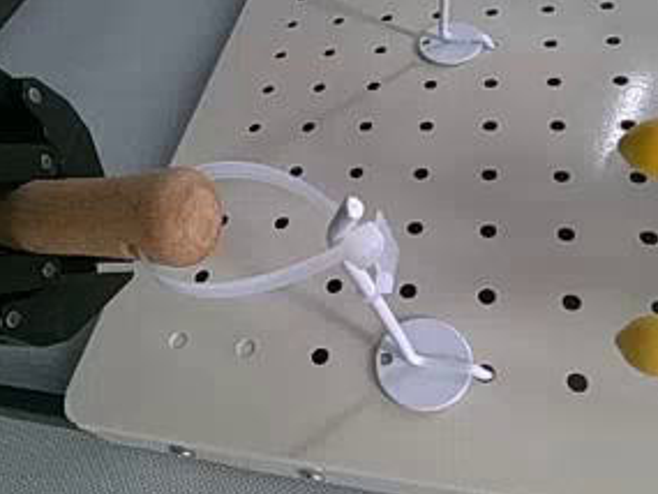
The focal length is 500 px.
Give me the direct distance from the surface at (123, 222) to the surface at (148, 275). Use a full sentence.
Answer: The actual distance between the surface at (123, 222) and the surface at (148, 275) is close to 0.134m.
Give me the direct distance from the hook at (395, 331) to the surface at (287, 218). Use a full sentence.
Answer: The actual distance between the hook at (395, 331) and the surface at (287, 218) is close to 0.093m.
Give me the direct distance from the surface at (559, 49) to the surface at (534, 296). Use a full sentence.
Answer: The actual distance between the surface at (559, 49) and the surface at (534, 296) is close to 0.139m.
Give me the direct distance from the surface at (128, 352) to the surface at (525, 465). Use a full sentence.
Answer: The actual distance between the surface at (128, 352) and the surface at (525, 465) is close to 0.149m.
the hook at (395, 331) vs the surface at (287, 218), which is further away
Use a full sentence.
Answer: Given the hook at (395, 331) and the surface at (287, 218), the farther one from the lens is the surface at (287, 218).
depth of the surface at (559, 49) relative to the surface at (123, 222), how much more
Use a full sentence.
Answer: From the viewpoint, the surface at (559, 49) is farther than the surface at (123, 222) by approximately 0.153m.
